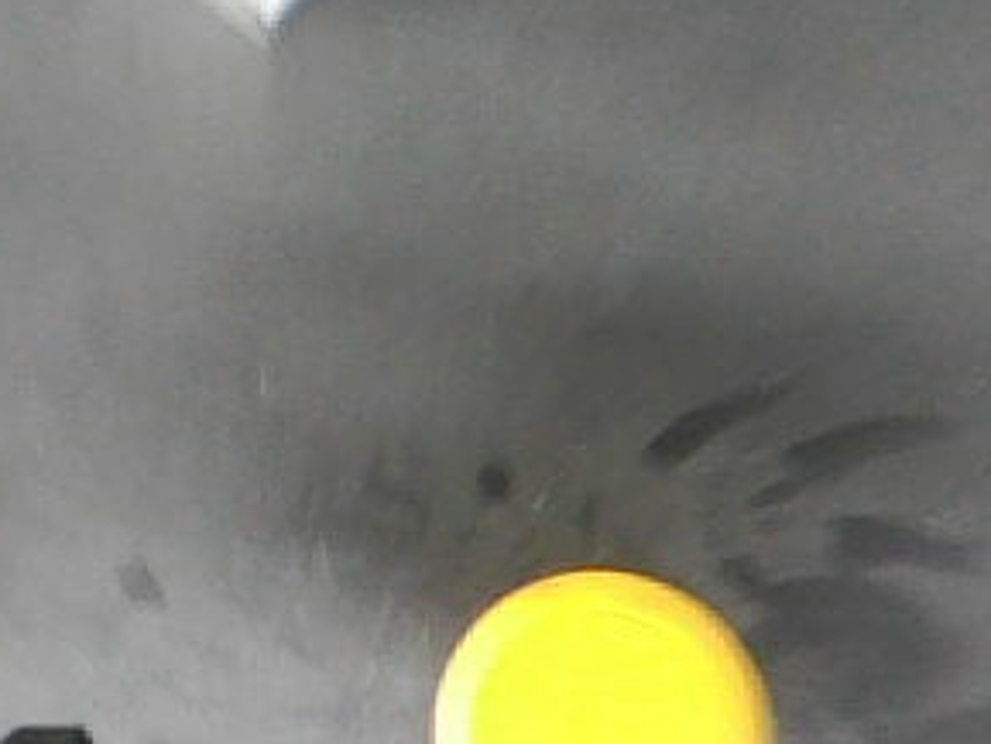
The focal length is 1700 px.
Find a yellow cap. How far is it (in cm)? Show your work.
Location: (601, 701)
Endpoints: (437, 742), (773, 742)
Span in pixels = 773 − 437 = 336 px
Actual span ≈ 3.9 cm
Distance from the camera = focal length × actual span ÷ span in pixels = 1700 × 3.9 ÷ 336 = 19.7 cm
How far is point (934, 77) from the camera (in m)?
0.286
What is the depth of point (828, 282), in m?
0.280
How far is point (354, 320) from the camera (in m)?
0.283
